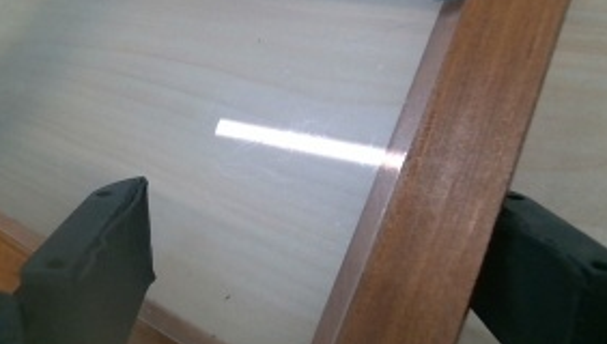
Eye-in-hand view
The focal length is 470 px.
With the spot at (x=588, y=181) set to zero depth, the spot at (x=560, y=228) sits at -6 cm.
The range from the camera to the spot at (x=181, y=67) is 21 cm.
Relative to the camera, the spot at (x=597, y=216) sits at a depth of 13 cm.
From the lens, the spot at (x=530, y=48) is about 9 cm away.
